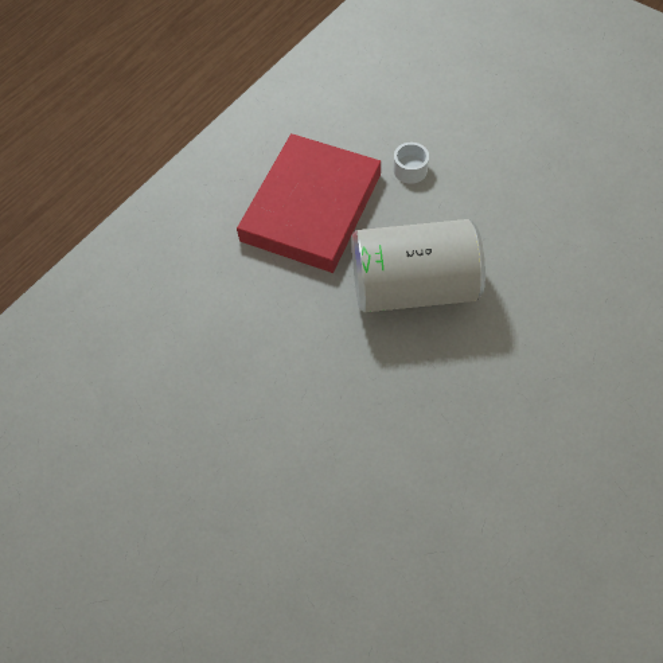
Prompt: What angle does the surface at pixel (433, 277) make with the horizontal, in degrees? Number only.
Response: 50

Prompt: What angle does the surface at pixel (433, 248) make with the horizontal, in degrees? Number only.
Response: 9

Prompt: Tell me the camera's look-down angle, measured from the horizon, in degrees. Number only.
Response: 63

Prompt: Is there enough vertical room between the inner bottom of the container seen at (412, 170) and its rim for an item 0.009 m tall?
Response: Yes.

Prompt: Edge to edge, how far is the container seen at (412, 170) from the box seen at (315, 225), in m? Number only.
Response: 0.013

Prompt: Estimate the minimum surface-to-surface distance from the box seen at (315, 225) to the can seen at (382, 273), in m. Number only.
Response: 0.013

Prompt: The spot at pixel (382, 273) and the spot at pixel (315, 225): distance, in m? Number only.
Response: 0.109

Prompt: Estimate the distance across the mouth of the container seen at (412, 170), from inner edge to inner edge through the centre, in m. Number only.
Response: 0.029

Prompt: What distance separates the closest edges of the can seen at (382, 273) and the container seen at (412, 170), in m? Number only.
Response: 0.084

